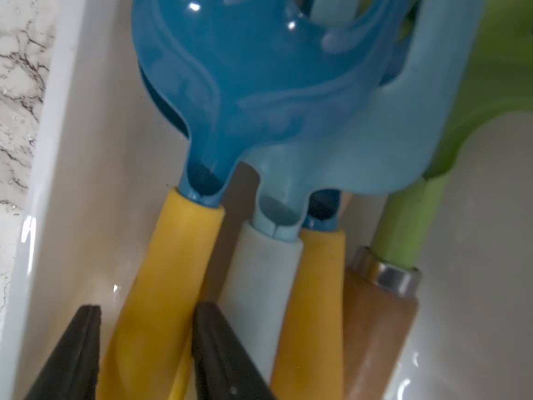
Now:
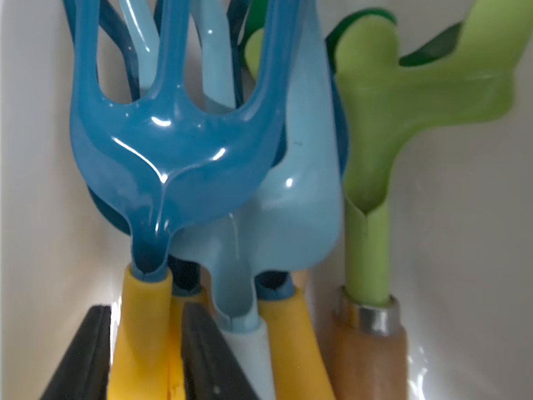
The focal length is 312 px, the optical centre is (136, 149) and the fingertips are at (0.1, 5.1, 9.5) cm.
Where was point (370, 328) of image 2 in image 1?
[389, 287]
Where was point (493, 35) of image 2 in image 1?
out of view
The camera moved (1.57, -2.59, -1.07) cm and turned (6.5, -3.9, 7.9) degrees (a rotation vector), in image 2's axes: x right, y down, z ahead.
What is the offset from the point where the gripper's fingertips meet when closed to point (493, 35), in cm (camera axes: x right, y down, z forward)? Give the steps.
In image 1: out of view, so can't triangulate
Depth by eye: about 8.8 cm
Right of the camera: about 10.1 cm
Down from the camera: about -3.0 cm
From the fingertips = (right, down, depth) - fingertips = (10.1, -3.0, 8.8) - (0.1, 5.1, 9.5) = (10.0, -8.1, -0.7) cm
If I closed now, would that point be between the fingertips? no
